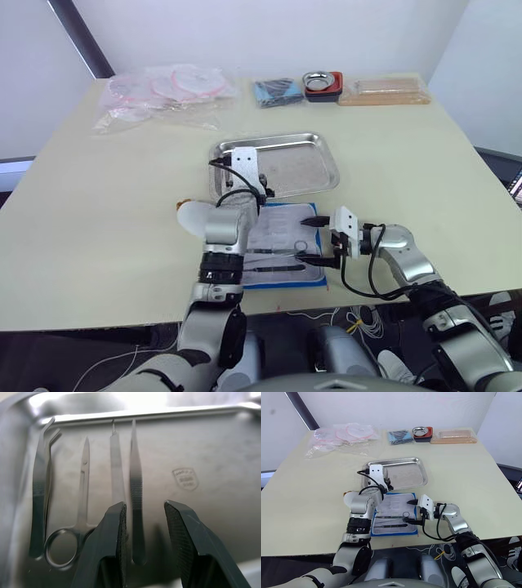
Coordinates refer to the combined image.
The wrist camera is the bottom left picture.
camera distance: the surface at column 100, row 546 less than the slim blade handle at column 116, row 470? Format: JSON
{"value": true}

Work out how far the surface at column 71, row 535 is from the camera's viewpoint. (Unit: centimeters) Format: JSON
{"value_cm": 10.4}

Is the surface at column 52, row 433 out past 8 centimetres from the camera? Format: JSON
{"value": true}

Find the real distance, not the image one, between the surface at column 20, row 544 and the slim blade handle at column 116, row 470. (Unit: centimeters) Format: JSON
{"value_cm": 8.2}

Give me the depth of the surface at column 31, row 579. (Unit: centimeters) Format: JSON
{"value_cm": 8.7}

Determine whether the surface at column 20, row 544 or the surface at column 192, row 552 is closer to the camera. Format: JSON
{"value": "surface at column 192, row 552"}

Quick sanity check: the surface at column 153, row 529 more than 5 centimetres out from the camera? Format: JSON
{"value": true}

